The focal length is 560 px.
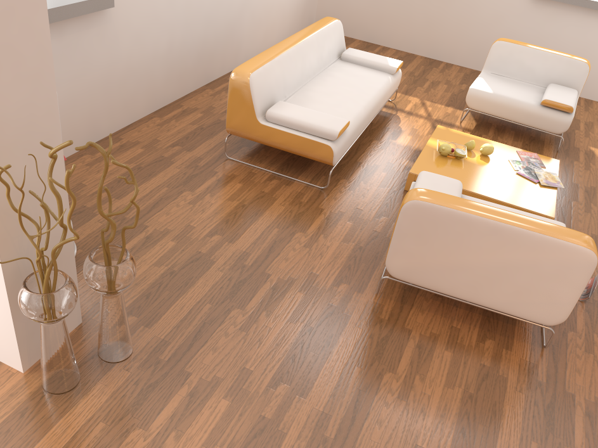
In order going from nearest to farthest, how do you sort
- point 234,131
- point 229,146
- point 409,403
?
point 409,403 < point 234,131 < point 229,146

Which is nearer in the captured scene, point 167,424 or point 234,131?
point 167,424

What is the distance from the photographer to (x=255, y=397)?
2381mm

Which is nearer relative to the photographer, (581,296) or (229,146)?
(581,296)

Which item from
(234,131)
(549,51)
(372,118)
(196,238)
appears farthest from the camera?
(549,51)

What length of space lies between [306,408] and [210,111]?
301cm

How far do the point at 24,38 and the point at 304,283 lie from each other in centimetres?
180

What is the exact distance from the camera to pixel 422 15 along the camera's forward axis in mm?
6713

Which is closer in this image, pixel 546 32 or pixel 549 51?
pixel 549 51

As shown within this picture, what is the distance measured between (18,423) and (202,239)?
1.41 metres

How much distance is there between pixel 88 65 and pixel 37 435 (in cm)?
246

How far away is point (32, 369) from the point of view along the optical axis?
2.34 meters

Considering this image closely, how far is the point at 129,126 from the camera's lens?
4.29 m

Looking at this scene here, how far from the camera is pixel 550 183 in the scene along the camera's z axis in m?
4.11

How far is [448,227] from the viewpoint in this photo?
8.76 feet

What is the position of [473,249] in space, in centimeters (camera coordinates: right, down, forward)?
(83, 12, 269)

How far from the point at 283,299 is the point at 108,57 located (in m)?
2.17

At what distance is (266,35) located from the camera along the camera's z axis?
6.05 meters

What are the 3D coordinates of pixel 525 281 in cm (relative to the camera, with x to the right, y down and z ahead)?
(108, 27, 268)

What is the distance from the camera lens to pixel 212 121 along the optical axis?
4563 mm

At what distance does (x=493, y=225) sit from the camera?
2594 millimetres

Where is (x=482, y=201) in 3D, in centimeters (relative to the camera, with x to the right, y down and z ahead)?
(109, -14, 335)

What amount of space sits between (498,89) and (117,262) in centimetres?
411
